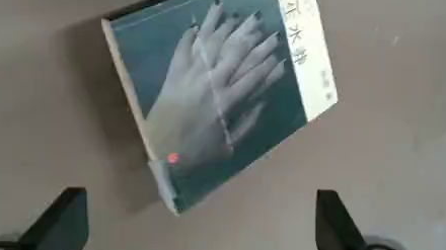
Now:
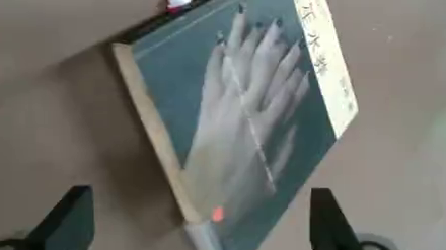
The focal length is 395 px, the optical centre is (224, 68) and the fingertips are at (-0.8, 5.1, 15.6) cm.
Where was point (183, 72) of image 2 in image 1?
[155, 46]
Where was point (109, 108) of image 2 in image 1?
[101, 68]
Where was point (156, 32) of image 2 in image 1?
[136, 13]
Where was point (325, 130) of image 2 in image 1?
[297, 112]
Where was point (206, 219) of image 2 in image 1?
[161, 159]
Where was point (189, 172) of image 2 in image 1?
[149, 122]
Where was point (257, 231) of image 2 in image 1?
[211, 178]
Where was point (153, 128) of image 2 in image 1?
[126, 86]
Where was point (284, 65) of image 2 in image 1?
[257, 51]
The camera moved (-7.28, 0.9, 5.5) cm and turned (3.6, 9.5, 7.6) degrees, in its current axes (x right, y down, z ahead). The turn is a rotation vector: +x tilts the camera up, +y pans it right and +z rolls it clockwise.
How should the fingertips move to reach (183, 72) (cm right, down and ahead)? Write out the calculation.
Same point in image 1: (155, 46)
Lens distortion: small
Corrected for the turn = (155, 46) rotated by (-3.6, -9.5, -7.6) degrees = (84, 85)
Shift in x = 84 - 183 = -99 px
Pixels from centre = 84 - 224 = -140 px
Depth = (focal length · move right - pixels from centre · move ahead) / shift = (395 · (-7.28) - (-140) · 5.5) / (-99) = (-2875.6 - (-770)) / (-99) = -2105.6 / (-99) = 21.3 cm
Right of the camera = (x - centre x) · depth / focal length = (183 - 224) · 21.3 / 395 = -2.2 cm
Down from the camera = (y - centre y) · depth / focal length = (72 - 68) · 21.3 / 395 = 0.2 cm
Offset = (right, down, depth) - fingertips = (-2.2, 0.2, 21.3) - (-0.8, 5.1, 15.6) = (-1.4, -4.9, 5.7) cm
Between the fingers? no
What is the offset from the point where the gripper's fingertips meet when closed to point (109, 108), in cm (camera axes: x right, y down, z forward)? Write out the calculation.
Same point in image 1: (101, 68)
Lens distortion: small
Corrected for the turn = (101, 68) rotated by (-3.6, -9.5, -7.6) degrees = (27, 116)
Shift in x = 27 - 109 = -82 px
Pixels from centre = 27 - 224 = -197 px
Depth = (focal length · move right - pixels from centre · move ahead) / shift = (395 · (-7.28) - (-197) · 5.5) / (-82) = (-2875.6 - (-1083.5)) / (-82) = -1792.1 / (-82) = 21.9 cm
Right of the camera = (x - centre x) · depth / focal length = (109 - 224) · 21.9 / 395 = -6.4 cm
Down from the camera = (y - centre y) · depth / focal length = (108 - 68) · 21.9 / 395 = 2.2 cm
Offset = (right, down, depth) - fingertips = (-6.4, 2.2, 21.9) - (-0.8, 5.1, 15.6) = (-5.6, -2.9, 6.3) cm
Between the fingers? no
